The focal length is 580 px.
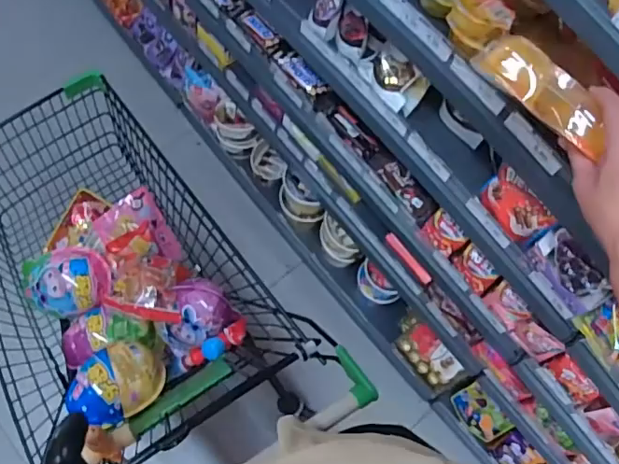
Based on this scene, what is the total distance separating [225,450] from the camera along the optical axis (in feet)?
4.858

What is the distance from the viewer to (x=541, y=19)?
0.787 meters

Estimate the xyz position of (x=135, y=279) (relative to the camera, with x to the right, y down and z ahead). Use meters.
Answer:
(-0.341, 0.077, 1.081)

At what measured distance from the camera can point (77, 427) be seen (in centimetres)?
66.6

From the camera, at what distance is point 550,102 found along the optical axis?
54.3 cm

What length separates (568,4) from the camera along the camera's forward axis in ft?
1.814

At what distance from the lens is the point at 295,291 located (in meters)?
1.809

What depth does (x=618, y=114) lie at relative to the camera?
47.6cm

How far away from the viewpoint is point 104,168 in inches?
53.07

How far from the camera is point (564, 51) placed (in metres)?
0.774
